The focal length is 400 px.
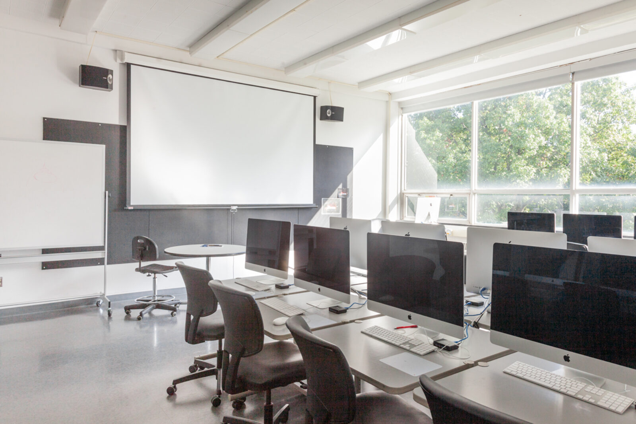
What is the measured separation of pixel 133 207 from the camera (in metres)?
4.98

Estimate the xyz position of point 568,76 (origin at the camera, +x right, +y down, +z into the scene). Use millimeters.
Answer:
(3375, -1828, 5332)

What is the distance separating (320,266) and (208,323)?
92cm

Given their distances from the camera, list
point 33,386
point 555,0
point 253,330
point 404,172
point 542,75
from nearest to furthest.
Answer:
point 253,330 → point 33,386 → point 555,0 → point 542,75 → point 404,172

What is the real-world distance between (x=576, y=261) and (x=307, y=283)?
1589mm

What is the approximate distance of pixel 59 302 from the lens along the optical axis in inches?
181

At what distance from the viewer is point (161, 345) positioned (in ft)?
11.8

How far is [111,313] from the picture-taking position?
4387 millimetres

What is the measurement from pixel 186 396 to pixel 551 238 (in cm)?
257

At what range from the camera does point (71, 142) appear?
14.8 feet

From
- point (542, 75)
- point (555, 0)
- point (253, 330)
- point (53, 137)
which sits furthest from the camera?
point (542, 75)

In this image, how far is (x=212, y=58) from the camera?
5.46 metres

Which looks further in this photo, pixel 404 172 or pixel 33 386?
pixel 404 172

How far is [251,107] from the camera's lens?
5926 millimetres

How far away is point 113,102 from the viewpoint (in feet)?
16.1

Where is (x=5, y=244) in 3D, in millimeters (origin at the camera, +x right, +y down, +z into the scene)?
(-3281, 336, 4160)

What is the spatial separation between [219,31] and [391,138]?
4.10 meters

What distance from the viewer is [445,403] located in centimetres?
97

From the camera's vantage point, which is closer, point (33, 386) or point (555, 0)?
point (33, 386)

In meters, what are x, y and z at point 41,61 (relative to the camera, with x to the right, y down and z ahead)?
(-3.14, -1.71, 4.50)

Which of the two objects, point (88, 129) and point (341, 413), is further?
point (88, 129)

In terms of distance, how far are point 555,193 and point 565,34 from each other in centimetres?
215

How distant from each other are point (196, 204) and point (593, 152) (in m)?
5.33
